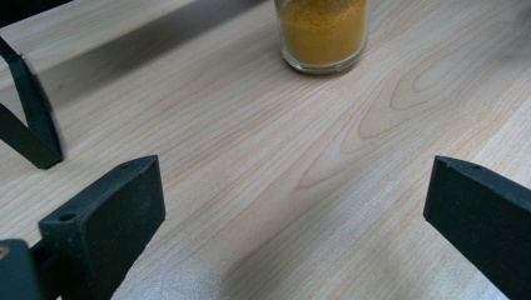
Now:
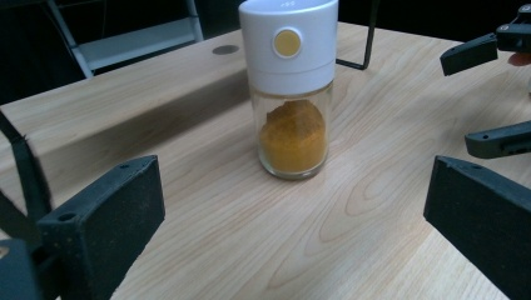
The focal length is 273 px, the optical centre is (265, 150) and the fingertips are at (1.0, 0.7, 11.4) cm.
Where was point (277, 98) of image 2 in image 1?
out of view
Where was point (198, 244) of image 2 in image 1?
[213, 150]
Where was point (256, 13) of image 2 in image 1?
out of view
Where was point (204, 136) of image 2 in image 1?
[216, 41]
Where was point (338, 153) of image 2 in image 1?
[379, 45]
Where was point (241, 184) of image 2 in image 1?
[260, 84]
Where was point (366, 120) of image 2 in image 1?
[413, 9]
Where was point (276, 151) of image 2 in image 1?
[302, 34]
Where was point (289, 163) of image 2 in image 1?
[319, 49]
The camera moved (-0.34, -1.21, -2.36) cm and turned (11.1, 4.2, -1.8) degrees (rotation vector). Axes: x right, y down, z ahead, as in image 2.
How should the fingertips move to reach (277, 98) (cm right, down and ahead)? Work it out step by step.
Match in image 1: out of view, so can't triangulate
Estimated depth ≈ 22.3 cm
Right of the camera = (x - centre x) * depth / focal length = (277 - 265) * 22.3 / 273 = 1.0 cm
Down from the camera = (y - centre y) * depth / focal length = (98 - 150) * 22.3 / 273 = -4.2 cm
Offset = (right, down, depth) - fingertips = (1.0, -4.2, 22.3) - (1.0, 0.7, 11.4) = (0.0, -4.9, 10.9) cm
If I closed now, would that point be between the fingertips? no
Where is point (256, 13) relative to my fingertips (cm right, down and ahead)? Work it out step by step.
Match in image 1: out of view, so can't triangulate
Estimated depth ≈ 18.9 cm
Right of the camera = (x - centre x) * depth / focal length = (256 - 265) * 18.9 / 273 = -0.6 cm
Down from the camera = (y - centre y) * depth / focal length = (13 - 150) * 18.9 / 273 = -9.5 cm
Offset = (right, down, depth) - fingertips = (-0.6, -9.5, 18.9) - (1.0, 0.7, 11.4) = (-1.6, -10.2, 7.5) cm
If I closed now, would that point be between the fingertips? no
